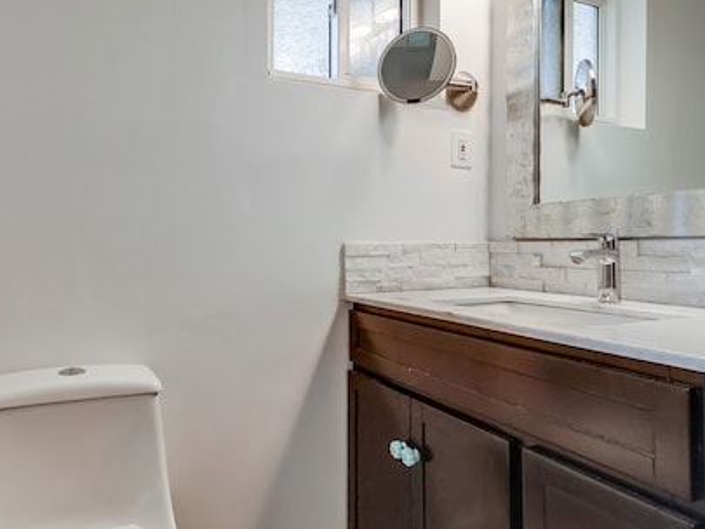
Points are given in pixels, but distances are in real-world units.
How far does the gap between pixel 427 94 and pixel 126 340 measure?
3.49ft

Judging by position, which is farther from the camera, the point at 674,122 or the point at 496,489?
the point at 674,122

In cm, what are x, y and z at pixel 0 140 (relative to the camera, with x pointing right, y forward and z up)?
(-78, 107, 27)

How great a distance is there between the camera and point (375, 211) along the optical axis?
1548 millimetres

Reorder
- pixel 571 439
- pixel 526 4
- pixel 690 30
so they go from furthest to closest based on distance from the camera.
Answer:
pixel 526 4 → pixel 690 30 → pixel 571 439

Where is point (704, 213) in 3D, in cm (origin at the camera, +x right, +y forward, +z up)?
(76, 123, 11)

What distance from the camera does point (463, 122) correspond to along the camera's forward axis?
1.70 meters

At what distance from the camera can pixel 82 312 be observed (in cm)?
116

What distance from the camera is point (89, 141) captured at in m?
1.16

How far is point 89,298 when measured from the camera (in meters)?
1.17

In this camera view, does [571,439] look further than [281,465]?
No

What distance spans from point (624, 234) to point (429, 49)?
716 millimetres

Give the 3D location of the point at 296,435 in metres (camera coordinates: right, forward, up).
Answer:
(-0.16, 1.46, -0.47)

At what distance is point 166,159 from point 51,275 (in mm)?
384

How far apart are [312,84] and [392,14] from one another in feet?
1.65

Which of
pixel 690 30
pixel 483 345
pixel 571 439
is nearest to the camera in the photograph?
pixel 571 439

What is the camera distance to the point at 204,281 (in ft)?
4.27

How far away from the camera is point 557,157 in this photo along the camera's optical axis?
1.61 meters

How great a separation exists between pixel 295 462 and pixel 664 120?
4.20 ft

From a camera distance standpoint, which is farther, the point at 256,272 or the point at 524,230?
the point at 524,230

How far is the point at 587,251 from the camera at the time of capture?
1359 millimetres

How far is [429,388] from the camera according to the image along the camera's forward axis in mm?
1211

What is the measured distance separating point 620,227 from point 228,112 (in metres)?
1.03
